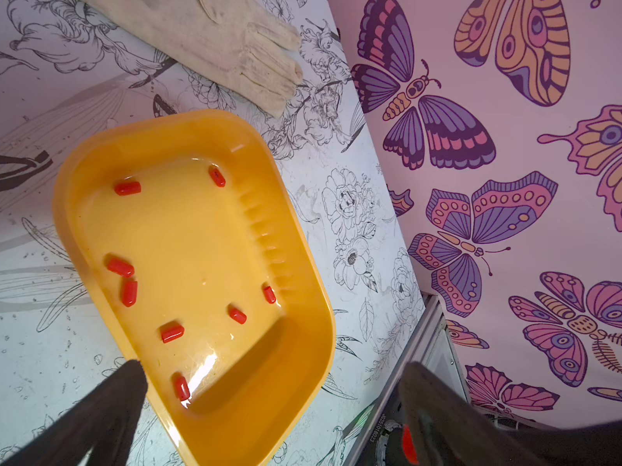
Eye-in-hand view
Input: Estimate the distance from the camera to the beige glove seen at (236, 48). Give it in mm. Roughly is fine. Write numbers in words.
Output: two hundred eighty-nine millimetres
Input: Which is further off, pixel (483, 77) or pixel (436, 369)?
Output: pixel (436, 369)
Input: Say the depth of pixel (207, 226). Give it in mm. Roughly is fine. Write numbers in words.
Output: two hundred forty-five millimetres
Input: Which would the camera see as farther away: pixel (577, 35) or pixel (572, 211)?
Output: pixel (572, 211)
Input: In the actual world, pixel (577, 35) is how far from the beige glove seen at (236, 48), in mm? Roughly is fine. Write numbers in words.
Output: four hundred eighteen millimetres
Input: Please compute the straight-line distance between pixel (409, 419) and pixel (572, 211). Give it in mm. Roughly is fine. Write numbers in words.
Output: four hundred ninety-six millimetres
Input: Say the depth of pixel (409, 419). Give it in mm. Roughly is fine. Write numbers in words.
Output: ninety-nine millimetres
Input: how far is it pixel (436, 369) to pixel (207, 226)
Give it in mm. Roughly is fine. Write numbers in words.
Output: five hundred fifty millimetres
